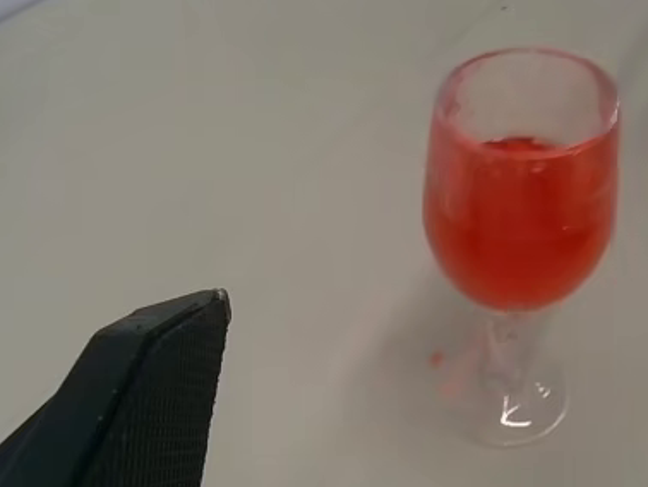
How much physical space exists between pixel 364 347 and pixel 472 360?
0.186 ft

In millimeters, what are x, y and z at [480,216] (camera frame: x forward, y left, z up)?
(205, -49, 8)

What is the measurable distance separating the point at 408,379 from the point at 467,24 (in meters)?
0.340

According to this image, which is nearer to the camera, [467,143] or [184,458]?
[184,458]

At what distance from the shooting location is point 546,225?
0.204m

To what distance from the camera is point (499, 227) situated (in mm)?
205

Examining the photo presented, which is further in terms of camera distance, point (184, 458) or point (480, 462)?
point (480, 462)

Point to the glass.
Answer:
(520, 215)

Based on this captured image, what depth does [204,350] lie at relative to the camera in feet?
0.313

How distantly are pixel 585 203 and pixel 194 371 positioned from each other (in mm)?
155

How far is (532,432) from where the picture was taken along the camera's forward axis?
303 mm

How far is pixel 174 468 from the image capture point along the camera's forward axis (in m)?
0.080

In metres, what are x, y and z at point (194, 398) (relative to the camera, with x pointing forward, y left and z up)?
(0.089, 0.017, -0.020)

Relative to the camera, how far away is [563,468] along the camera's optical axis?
0.290 meters

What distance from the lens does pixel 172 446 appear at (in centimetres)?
8.1

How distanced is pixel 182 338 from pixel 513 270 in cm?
15.1

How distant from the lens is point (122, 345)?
0.256 ft
